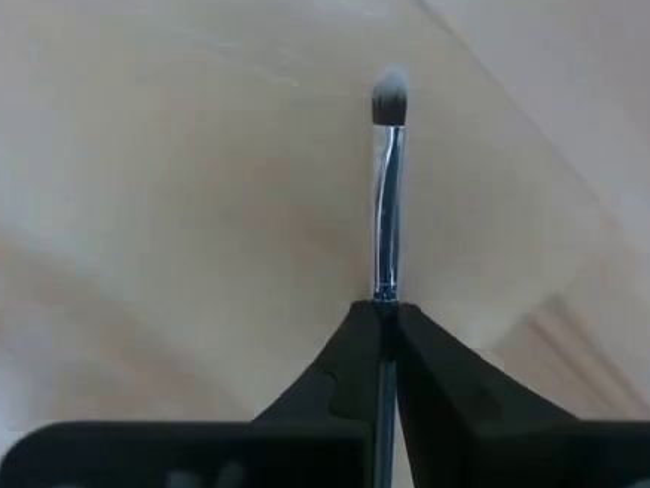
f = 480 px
What's the depth of the slim silver-ferruled brush at (385, 191) in this frame, in meters? No need to be exact. Format: JSON
Answer:
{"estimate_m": 0.11}
Give me the direct distance from the slim silver-ferruled brush at (385, 191) to pixel (192, 207). [meters] No need to be exact. Format: JSON
Answer:
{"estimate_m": 0.04}
Give me the direct distance from pixel (571, 383) to pixel (408, 313). [meters] No need to be exact. Format: JSON
Answer:
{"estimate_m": 0.05}
